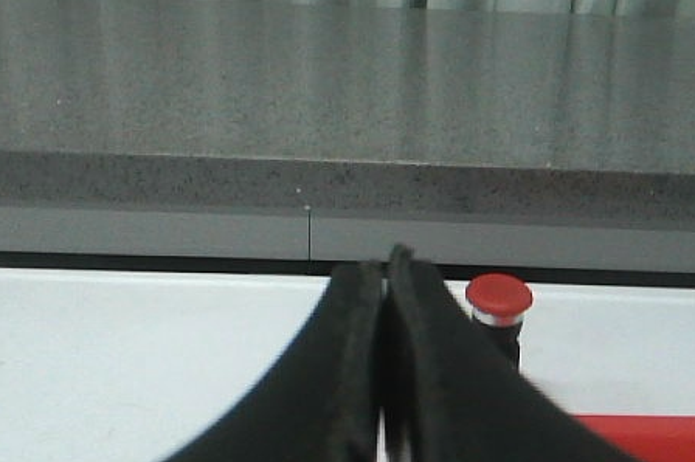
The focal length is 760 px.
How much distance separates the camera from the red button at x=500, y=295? roughly 432 mm
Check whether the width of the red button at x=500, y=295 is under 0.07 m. yep
